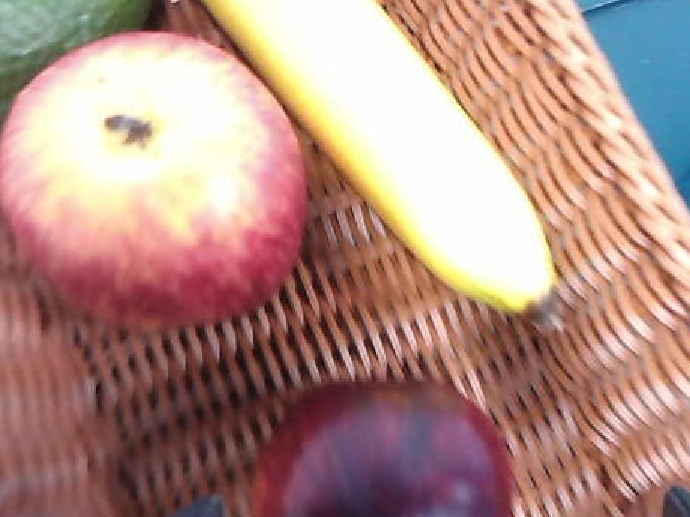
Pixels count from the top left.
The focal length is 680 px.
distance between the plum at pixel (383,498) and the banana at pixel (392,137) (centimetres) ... 9.9
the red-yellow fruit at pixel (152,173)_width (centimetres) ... 6.6
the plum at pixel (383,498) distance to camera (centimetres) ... 14.3
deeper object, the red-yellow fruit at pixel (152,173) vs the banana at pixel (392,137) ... banana
